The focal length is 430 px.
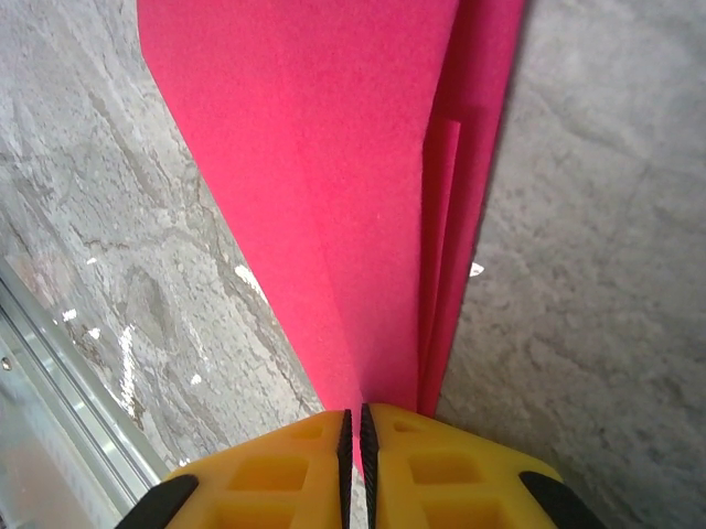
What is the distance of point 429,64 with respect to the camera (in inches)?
2.48

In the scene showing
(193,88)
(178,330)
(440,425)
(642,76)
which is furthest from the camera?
(178,330)

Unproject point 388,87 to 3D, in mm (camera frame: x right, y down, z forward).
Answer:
(5, -28, 68)

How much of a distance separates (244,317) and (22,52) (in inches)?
5.28

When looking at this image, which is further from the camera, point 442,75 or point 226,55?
point 226,55

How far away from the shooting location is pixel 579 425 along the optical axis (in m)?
0.067

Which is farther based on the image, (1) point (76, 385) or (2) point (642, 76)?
(1) point (76, 385)

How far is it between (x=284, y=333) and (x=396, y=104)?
62 millimetres

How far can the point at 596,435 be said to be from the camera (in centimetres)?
6.6

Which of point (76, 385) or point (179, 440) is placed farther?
point (76, 385)

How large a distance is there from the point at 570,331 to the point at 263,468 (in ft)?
0.176

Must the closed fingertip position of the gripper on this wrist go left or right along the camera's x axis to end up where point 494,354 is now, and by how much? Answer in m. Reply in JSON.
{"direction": "right", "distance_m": 0.023}

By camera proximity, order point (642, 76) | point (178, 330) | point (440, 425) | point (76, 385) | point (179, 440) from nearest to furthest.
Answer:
point (642, 76), point (440, 425), point (178, 330), point (179, 440), point (76, 385)

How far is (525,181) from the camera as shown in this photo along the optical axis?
0.062 meters

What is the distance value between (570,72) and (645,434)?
0.169ft

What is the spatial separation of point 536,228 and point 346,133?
3.5cm

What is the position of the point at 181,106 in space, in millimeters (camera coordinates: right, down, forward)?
(-42, -38, 104)

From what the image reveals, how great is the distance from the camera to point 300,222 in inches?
3.51

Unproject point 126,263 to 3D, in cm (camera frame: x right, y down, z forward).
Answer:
(-8.0, 0.0, 14.9)

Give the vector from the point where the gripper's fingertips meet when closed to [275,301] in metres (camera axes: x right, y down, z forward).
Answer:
(-0.020, -0.027, 0.009)

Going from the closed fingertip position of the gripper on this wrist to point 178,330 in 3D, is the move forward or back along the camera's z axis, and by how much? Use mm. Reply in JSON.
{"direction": "forward", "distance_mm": 46}

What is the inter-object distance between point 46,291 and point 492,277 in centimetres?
22.8

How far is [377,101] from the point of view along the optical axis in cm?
7.0

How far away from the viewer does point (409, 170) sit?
7.0cm

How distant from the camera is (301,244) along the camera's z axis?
0.298ft

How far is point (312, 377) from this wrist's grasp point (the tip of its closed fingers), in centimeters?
1.6

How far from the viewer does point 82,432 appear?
0.800 ft
